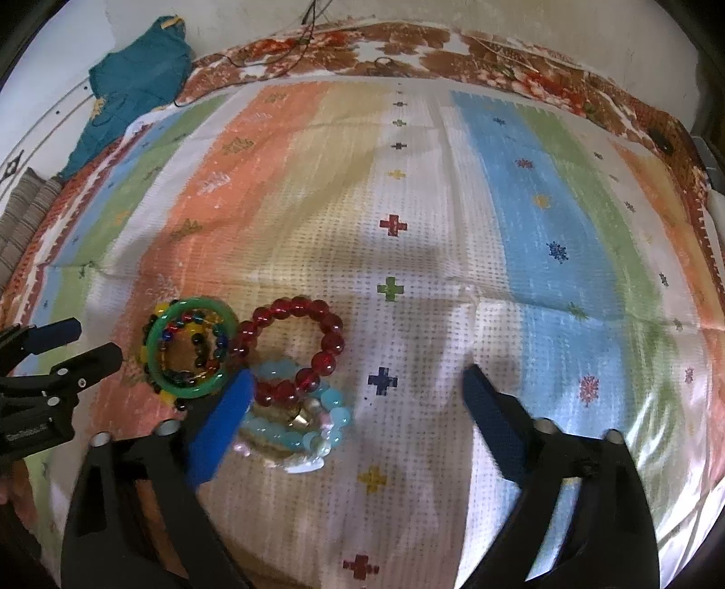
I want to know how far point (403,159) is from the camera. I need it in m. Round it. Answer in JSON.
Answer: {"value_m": 0.24}
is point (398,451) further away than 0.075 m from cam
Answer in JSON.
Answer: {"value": true}
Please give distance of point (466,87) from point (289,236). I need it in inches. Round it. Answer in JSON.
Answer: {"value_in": 17}
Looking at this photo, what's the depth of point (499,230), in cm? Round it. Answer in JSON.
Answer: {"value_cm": 20}
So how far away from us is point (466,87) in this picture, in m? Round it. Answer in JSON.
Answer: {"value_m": 0.36}
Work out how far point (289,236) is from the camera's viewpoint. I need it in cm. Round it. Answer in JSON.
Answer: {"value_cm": 20}
